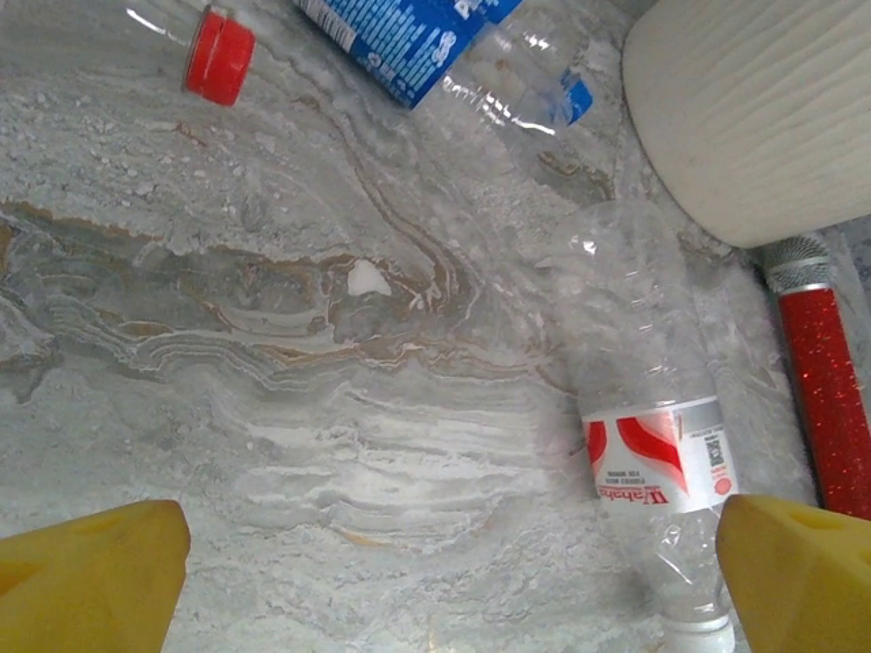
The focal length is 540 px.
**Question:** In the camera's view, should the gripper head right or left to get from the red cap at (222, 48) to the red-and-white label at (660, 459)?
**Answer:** Right.

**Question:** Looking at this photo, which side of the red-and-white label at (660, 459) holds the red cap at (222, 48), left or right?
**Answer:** Left.

